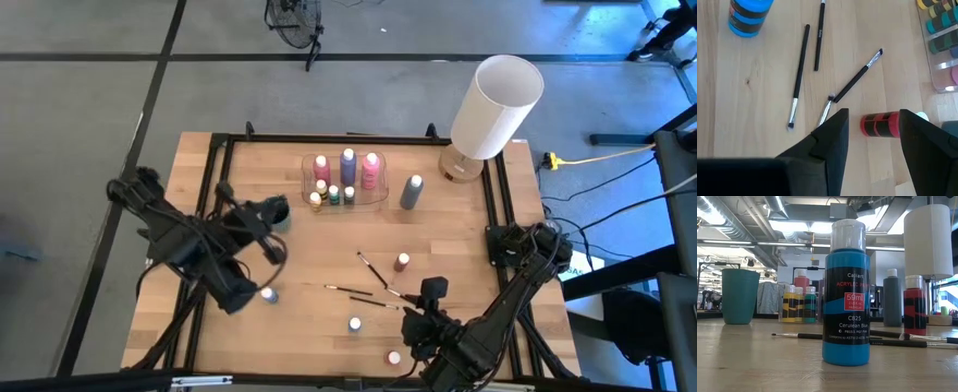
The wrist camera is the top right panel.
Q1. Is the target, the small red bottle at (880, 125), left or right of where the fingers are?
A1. I'd say right.

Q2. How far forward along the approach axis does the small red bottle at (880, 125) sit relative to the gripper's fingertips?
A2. 13.2 centimetres ahead.

